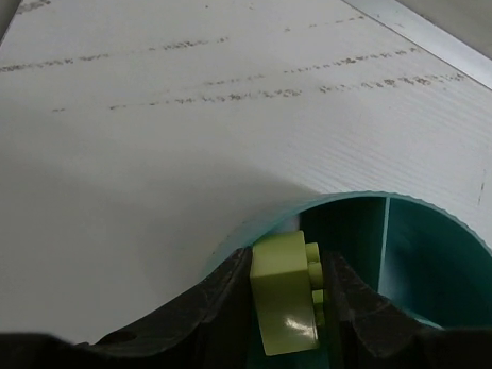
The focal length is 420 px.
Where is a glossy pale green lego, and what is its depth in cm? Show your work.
Position in the image: (283, 308)
Endpoints: (279, 234), (297, 351)
Apparent size = √((297 - 279)² + (351 - 234)²) = 118 px
Real size ≈ 4.1 cm
Depth = focal length · real size / apparent size = 420 · 4.1 / 118 = 14.6 cm
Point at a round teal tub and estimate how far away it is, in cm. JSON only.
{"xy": [443, 272], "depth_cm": 21.8}
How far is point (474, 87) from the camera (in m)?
0.283
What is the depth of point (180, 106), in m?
0.235
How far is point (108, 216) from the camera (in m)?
0.227
